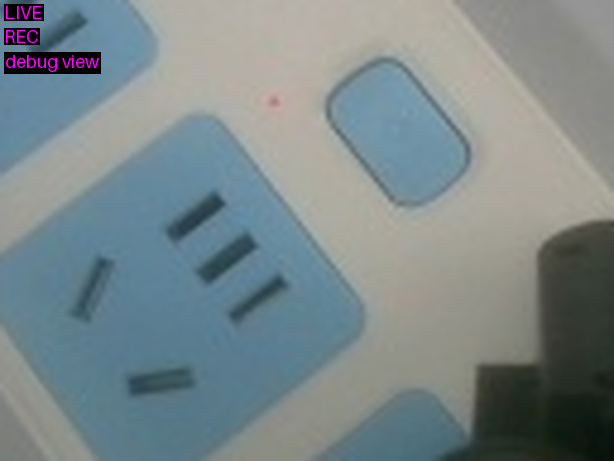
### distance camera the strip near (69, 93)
13cm

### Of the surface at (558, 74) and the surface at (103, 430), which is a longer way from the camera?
the surface at (558, 74)

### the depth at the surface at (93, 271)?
13cm

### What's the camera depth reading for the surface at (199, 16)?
13cm

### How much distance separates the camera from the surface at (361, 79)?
13cm

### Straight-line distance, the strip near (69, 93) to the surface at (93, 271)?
2cm

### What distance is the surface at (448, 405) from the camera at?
12cm

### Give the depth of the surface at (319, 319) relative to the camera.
12cm

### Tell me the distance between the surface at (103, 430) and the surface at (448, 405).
4cm

